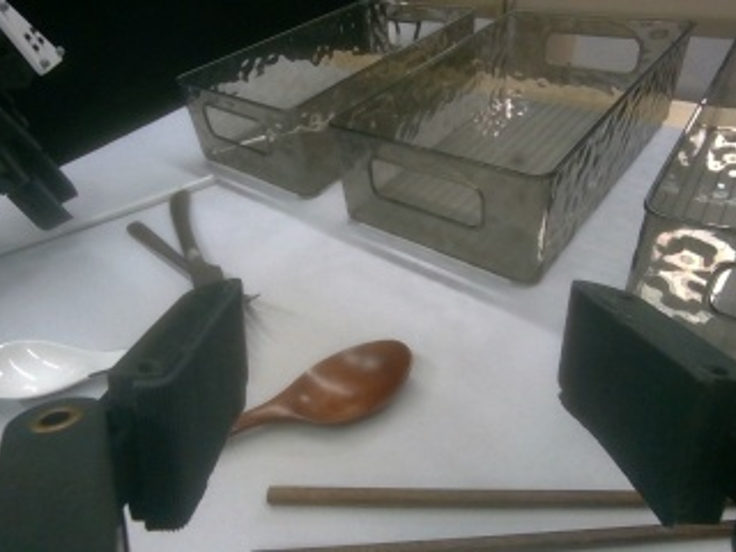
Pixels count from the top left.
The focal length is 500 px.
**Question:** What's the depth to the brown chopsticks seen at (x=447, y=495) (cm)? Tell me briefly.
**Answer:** 21.3 cm or so.

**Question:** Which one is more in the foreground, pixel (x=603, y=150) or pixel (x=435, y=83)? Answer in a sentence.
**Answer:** The nearer one is pixel (x=603, y=150).

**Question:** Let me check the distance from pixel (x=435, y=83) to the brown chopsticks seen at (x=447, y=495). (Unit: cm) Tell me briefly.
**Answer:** 32.0 cm or so.

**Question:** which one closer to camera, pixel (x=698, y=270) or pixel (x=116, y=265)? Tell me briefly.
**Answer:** Pixel (x=698, y=270), I think.

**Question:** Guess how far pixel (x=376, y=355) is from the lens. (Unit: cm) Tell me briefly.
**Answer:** Maybe 25.1 cm.

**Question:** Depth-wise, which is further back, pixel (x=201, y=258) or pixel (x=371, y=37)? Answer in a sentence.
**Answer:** Pixel (x=371, y=37) is the farther one.

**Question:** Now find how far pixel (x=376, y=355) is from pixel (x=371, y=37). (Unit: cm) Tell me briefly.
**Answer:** ~46.6 cm

